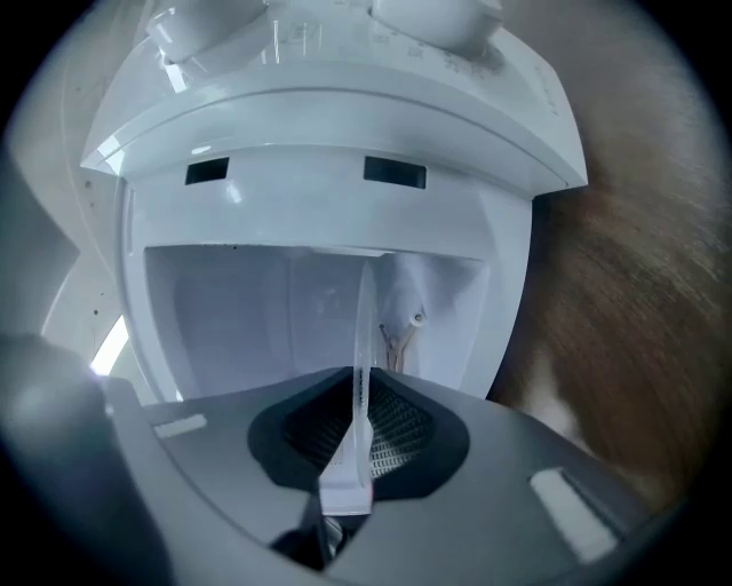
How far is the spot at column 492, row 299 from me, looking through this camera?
approx. 7.9 centimeters

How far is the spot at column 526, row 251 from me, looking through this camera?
approx. 7.6 centimeters

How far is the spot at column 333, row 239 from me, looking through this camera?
approx. 6.5 centimeters

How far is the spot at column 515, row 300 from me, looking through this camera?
approx. 8.0 centimeters

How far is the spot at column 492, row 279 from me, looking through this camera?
approx. 7.6 centimeters

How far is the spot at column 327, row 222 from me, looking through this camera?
approx. 6.4 centimeters

